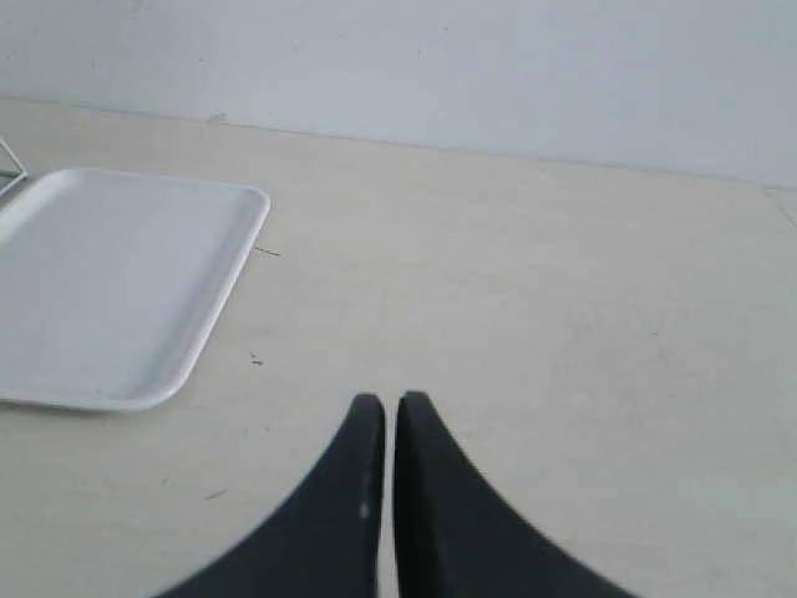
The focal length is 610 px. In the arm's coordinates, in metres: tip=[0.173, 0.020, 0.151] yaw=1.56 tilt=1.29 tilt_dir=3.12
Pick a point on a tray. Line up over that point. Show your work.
Tray: pixel (112, 287)
Where the gripper would land: below the picture
Error right in the picture ≈ -0.180 m
Error up in the picture ≈ 0.257 m
Picture right, in the arm's axes = (cos(yaw), sin(yaw)) = (cos(1.56), sin(1.56)) = (0.011, 1.000)
Picture up, in the arm's axes = (-sin(yaw), cos(yaw)) = (-1.000, 0.011)
Move = error right · picture right + error up · picture up = -0.180 · (0.011, 1.000) + 0.257 · (-1.000, 0.011) = (-0.259, -0.177) m
New position = tip + move = (0.173, 0.020) + (-0.259, -0.177) = (-0.086, -0.157) m
Distance to move = √((-0.259)² + (-0.177)²) = 0.314 m
Lined up before moving (within 0.02 m)? 0.314 ≥ 0.02, so no
